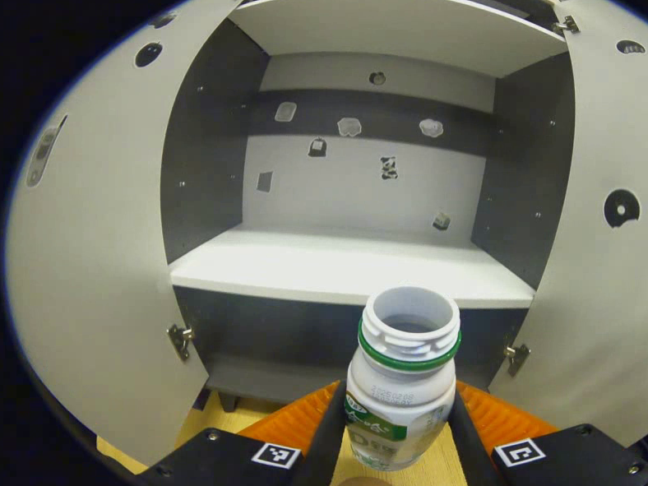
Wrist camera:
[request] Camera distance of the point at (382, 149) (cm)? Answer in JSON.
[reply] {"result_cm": 47.6}
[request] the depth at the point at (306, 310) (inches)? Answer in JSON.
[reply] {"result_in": 20.3}
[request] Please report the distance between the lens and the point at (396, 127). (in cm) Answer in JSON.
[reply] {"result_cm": 46.0}
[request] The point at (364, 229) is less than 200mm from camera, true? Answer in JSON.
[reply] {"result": false}
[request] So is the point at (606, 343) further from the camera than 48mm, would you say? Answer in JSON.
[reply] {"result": true}
